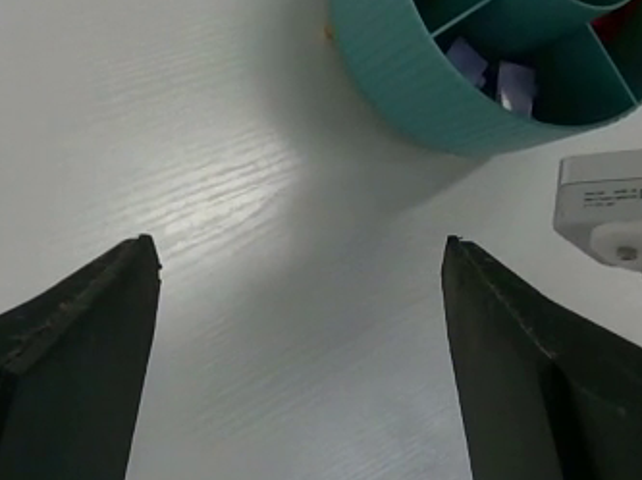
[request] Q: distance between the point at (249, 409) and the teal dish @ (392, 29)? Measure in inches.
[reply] Looks like 6.9 inches.
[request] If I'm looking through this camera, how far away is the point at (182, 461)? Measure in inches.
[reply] About 13.0 inches.
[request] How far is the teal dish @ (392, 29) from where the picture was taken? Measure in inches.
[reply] Maybe 11.9 inches.
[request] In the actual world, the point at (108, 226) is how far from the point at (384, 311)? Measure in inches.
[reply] About 5.3 inches.
